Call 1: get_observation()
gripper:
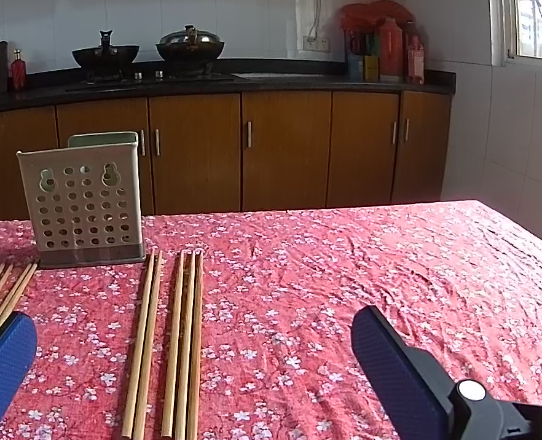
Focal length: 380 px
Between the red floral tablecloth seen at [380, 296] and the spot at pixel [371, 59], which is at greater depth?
The spot at pixel [371, 59]
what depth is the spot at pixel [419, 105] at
5.8 feet
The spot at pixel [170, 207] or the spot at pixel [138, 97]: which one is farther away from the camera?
The spot at pixel [170, 207]
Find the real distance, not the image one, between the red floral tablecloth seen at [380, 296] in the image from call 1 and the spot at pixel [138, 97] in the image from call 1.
4.3 feet
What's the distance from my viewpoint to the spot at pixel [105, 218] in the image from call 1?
1.3 feet
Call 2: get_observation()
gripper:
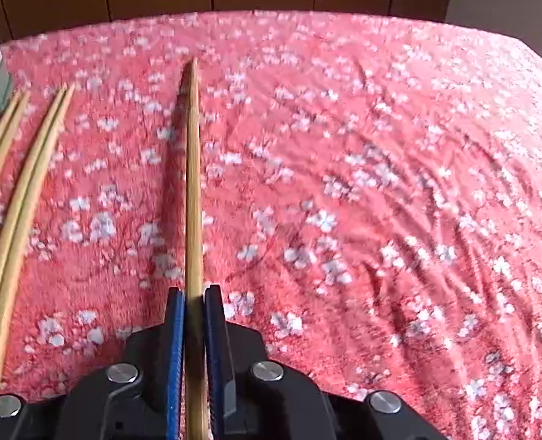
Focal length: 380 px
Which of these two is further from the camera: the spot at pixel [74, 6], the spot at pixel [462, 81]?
The spot at pixel [74, 6]
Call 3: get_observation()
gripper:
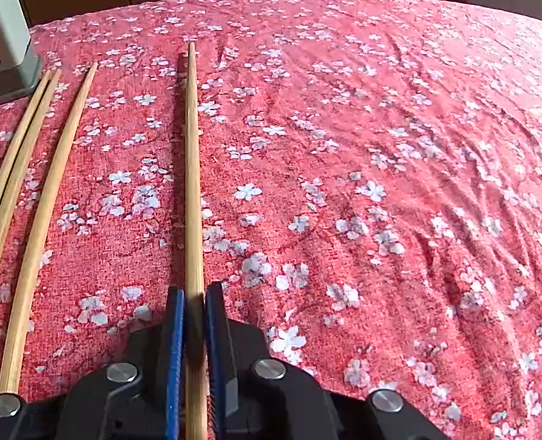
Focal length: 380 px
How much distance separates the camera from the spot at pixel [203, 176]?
0.5 feet
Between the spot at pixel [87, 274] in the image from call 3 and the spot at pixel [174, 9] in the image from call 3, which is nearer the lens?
The spot at pixel [87, 274] in the image from call 3
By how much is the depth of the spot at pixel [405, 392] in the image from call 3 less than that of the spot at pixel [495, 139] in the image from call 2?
0.4 feet
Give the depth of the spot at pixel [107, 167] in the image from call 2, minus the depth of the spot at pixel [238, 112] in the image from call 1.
-4.4 feet
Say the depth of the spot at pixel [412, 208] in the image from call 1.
2.1 feet
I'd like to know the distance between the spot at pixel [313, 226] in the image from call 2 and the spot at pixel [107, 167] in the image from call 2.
0.4 feet
